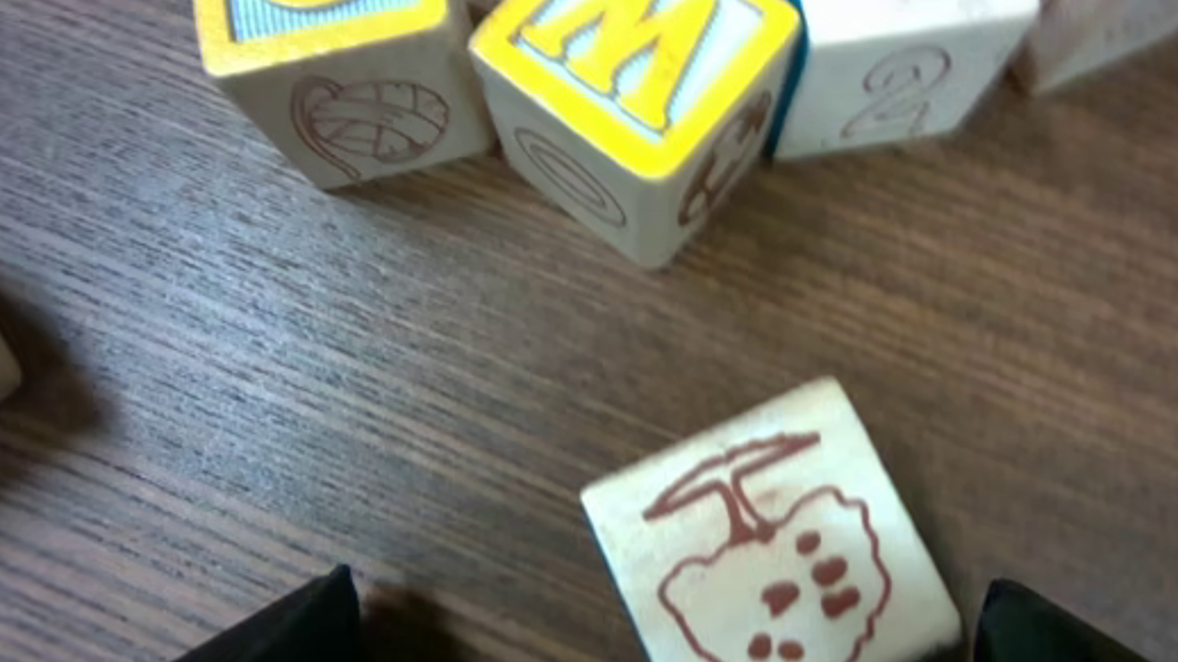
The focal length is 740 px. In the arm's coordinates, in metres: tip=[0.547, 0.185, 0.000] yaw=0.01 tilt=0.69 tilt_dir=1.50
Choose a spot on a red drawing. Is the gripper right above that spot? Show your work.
Red drawing: at (767, 565)
Spot straight below the gripper: (666, 617)
Error right in the image ≈ 0.008 m
Error up in the image ≈ 0.007 m
Image right, in the arm's axes = (cos(yaw), sin(yaw)) = (cos(0.01), sin(0.01)) = (1.000, 0.010)
Image up, in the arm's axes = (-sin(yaw), cos(yaw)) = (-0.010, 1.000)
Move = error right × image right + error up × image up = 0.008 × (1.000, 0.010) + 0.007 × (-0.010, 1.000) = (0.008, 0.007) m
Goal = tip + move = (0.547, 0.185) + (0.008, 0.007) = (0.555, 0.192) m
Length of the move = √(0.008² + 0.007²) = 0.011 m
Lined up (within 0.02 m)? 0.011 < 0.02, so yes
